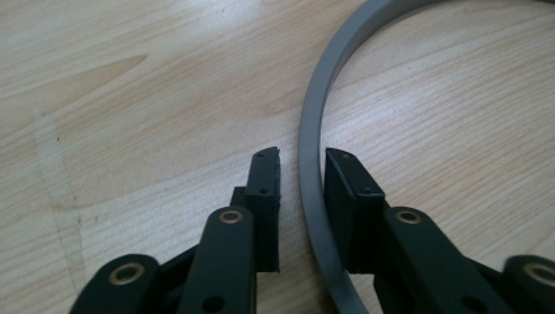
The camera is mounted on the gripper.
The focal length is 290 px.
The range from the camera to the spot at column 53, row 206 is 11 centimetres.
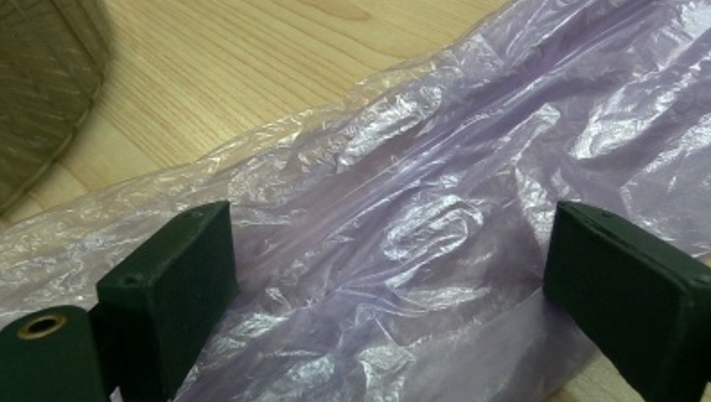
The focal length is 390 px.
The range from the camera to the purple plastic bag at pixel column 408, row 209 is 11 centimetres.
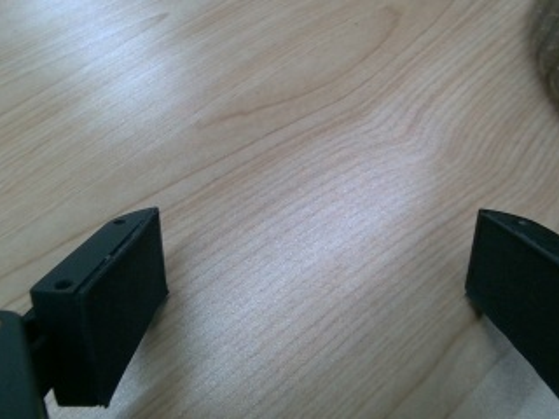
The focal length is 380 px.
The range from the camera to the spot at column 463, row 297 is 10 centimetres.
